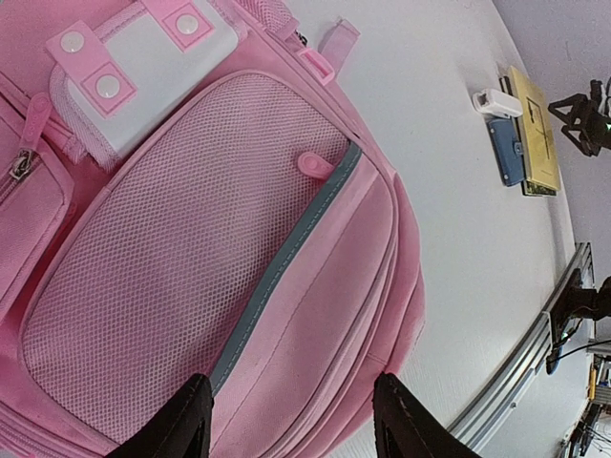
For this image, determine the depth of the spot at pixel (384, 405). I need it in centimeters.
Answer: 8.4 cm
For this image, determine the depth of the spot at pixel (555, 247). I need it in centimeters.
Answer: 51.5 cm
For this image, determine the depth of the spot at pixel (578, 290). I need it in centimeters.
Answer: 49.3 cm
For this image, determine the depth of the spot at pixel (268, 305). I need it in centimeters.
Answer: 15.7 cm
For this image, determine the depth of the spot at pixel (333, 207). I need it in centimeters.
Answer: 17.6 cm
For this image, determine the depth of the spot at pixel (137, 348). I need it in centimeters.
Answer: 13.1 cm
